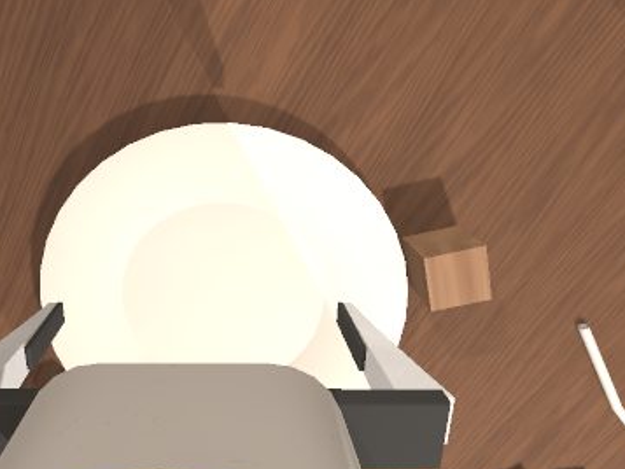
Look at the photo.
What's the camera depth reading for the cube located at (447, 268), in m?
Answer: 0.252
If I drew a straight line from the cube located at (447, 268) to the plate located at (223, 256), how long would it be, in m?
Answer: 0.122
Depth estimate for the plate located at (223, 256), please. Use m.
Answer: 0.259
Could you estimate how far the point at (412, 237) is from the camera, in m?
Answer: 0.275
